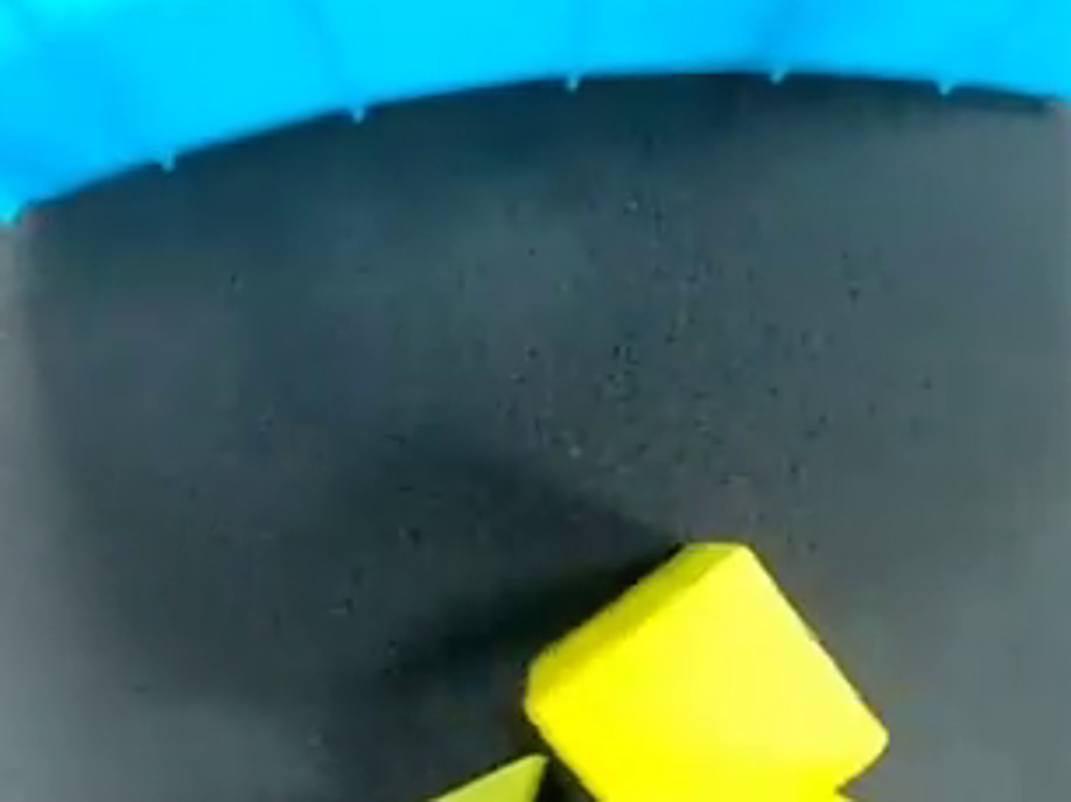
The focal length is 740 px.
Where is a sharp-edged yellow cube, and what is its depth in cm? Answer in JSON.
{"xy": [691, 702], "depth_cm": 7.4}
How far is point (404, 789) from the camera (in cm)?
10.0
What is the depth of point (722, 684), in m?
0.075
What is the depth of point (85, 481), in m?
0.096
